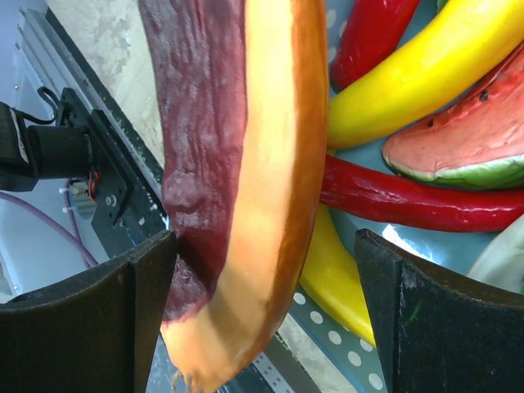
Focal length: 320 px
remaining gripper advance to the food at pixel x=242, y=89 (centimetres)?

The food at pixel x=242, y=89: 2.2 cm.

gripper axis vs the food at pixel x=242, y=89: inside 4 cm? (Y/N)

N

